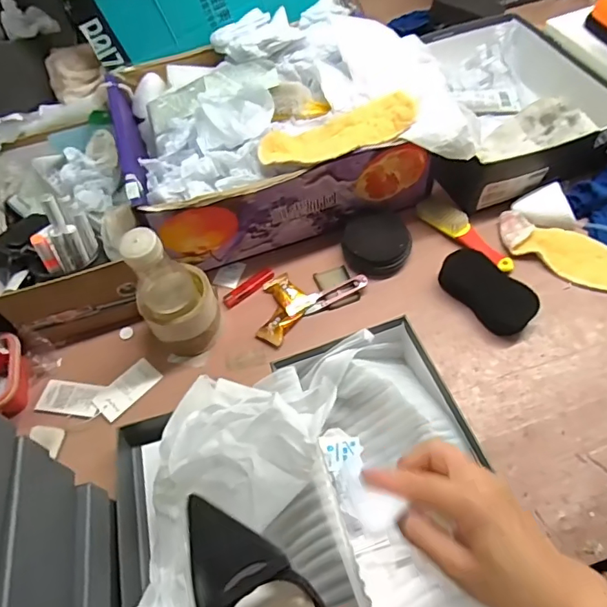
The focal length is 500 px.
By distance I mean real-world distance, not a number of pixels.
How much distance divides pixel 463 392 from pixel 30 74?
75.7cm

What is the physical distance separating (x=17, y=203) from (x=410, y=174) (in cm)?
54.5

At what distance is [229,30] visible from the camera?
704 millimetres

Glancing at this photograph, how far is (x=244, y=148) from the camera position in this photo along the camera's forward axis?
608 millimetres

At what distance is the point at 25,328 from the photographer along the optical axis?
62.4 centimetres

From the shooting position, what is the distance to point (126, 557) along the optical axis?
486mm

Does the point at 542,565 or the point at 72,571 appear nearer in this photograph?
the point at 542,565

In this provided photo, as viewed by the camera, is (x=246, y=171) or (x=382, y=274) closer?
(x=246, y=171)

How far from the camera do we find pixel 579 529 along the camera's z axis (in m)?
0.486

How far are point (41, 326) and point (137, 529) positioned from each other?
0.285 metres

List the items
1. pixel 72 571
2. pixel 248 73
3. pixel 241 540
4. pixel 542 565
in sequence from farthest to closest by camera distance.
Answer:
pixel 248 73 > pixel 72 571 > pixel 241 540 > pixel 542 565

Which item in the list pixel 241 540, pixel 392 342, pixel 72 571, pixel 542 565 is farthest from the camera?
pixel 392 342

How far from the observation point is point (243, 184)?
0.606m

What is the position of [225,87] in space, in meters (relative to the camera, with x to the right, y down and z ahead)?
(-0.105, -0.292, 0.672)

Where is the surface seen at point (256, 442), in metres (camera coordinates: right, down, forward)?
(-0.043, 0.124, 0.446)

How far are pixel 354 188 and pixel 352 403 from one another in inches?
11.52

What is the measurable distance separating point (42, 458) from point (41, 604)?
108 mm

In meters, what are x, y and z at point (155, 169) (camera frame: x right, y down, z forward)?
(-0.192, -0.174, 0.646)

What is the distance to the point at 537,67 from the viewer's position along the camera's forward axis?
0.816m

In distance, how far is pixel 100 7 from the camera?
670 millimetres

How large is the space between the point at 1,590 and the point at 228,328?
375mm

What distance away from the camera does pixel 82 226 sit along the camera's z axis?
1.932 feet

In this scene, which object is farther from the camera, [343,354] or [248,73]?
[248,73]
